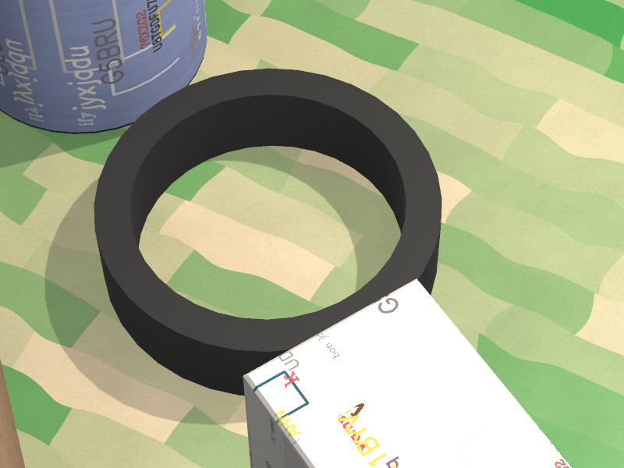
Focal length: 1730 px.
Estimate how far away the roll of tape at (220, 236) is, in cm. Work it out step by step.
Real size: about 9.8 cm
Edges: (109, 297), (415, 132)
Size in the image = sqrt((415 - 109)^2 + (297 - 132)^2) = 348 px
Distance from the camera = focal length * real size / size in the image = 1730 * 9.8 / 348 = 48.7 cm
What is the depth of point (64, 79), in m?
0.493
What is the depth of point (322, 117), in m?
0.500
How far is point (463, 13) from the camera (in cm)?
54.5
